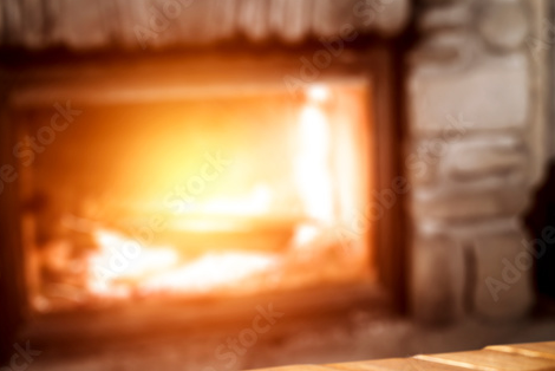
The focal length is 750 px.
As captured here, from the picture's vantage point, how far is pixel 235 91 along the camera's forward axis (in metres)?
2.56

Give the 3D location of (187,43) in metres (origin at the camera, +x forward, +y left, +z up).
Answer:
(2.41, 0.29, 0.45)

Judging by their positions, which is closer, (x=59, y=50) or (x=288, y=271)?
(x=59, y=50)

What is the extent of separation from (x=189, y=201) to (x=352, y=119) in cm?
75

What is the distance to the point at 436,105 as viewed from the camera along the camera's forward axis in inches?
101

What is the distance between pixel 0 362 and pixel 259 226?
3.55ft

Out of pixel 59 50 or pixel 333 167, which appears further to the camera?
pixel 333 167

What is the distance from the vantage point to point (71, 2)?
2.26m

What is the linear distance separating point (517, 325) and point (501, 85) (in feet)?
2.80

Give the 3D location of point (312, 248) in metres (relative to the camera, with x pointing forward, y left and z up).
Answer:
(2.94, -0.14, -0.25)

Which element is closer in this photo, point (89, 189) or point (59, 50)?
point (59, 50)

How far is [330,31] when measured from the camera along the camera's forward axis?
248cm

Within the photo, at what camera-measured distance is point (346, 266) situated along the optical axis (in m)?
2.88

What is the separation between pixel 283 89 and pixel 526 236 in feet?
3.41

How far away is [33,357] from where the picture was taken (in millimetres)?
2444

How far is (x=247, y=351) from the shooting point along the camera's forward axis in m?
2.56

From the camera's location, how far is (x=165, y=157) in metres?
3.06

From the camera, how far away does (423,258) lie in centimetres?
263

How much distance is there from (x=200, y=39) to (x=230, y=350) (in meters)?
1.04

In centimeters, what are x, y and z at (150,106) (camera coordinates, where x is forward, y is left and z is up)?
(305, 51, 32)

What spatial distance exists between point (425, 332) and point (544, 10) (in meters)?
1.36
